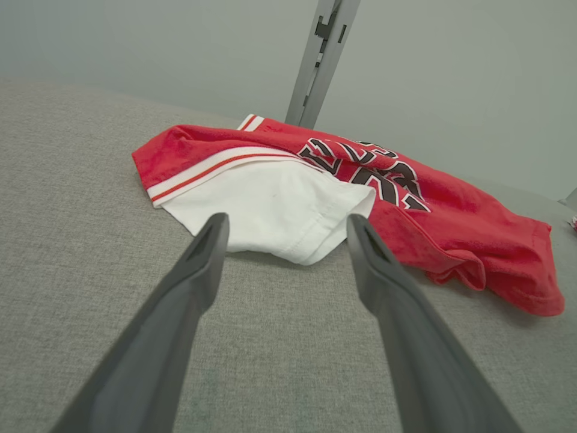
(1) Taking point (41, 238) as the reference, how far behind it is point (96, 70) in depth in inches? Use a full sentence.
Solution: The front-to-back separation from point (41, 238) back to point (96, 70) is 16.1 inches.
(2) At what distance from the camera does point (38, 94) appear in inches? Use a full sentence.
Solution: Along the camera's viewing axis, point (38, 94) is 12.3 inches out.
(3) Find the depth of point (281, 33). (Unit: inches) Use a full sentence.
Solution: The distance between the lens and point (281, 33) is 23.1 inches.
(4) Does point (468, 152) lie beyond 20 inches of the camera?
Solution: yes
(5) How far apart, point to point, are point (468, 152) and point (281, 33) in inches? Use a full sentence.
Solution: The vector from point (468, 152) to point (281, 33) has a length of 24.2 inches.
(6) How far is point (285, 78) away from point (96, 70) in inches? Tell me briefly.
Solution: Straight-line distance, point (285, 78) to point (96, 70): 16.0 inches.
